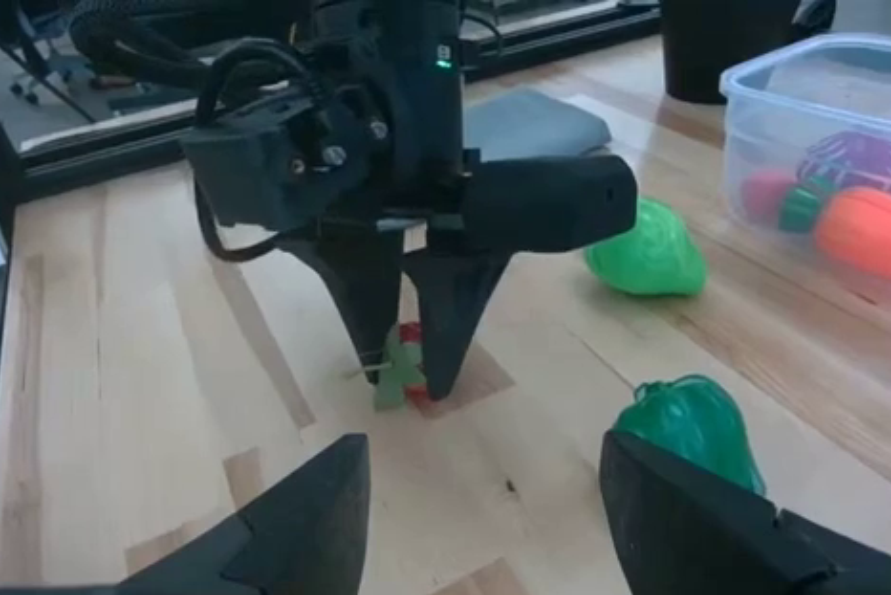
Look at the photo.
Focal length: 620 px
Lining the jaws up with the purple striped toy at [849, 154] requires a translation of 7.4 in to the right and 1.5 in up.
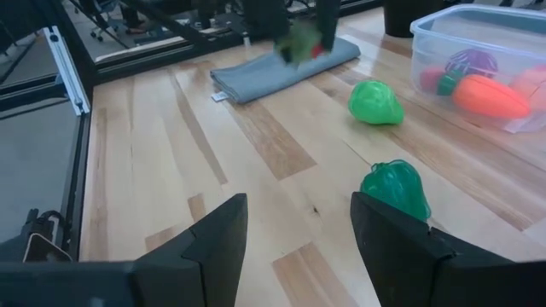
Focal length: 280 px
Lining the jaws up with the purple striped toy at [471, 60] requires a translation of 7.6 in to the right and 1.9 in up.
